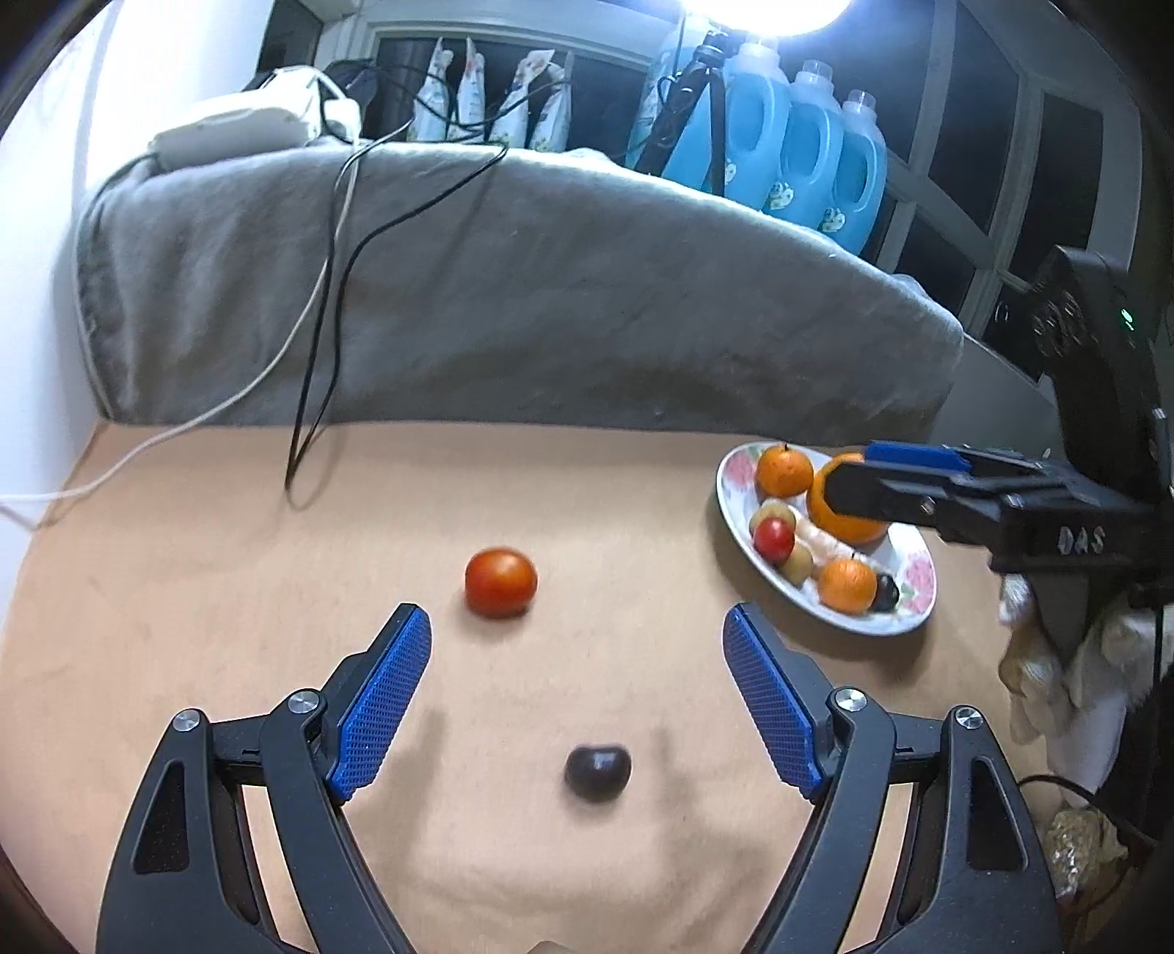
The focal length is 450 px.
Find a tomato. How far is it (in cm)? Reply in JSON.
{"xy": [501, 582], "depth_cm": 19.3}
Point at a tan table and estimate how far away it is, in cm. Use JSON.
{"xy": [221, 558], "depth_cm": 18.0}
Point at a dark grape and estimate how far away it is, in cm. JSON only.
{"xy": [599, 771], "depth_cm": 14.1}
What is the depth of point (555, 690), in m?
0.181
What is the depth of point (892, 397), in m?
0.388
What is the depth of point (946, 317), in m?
0.346
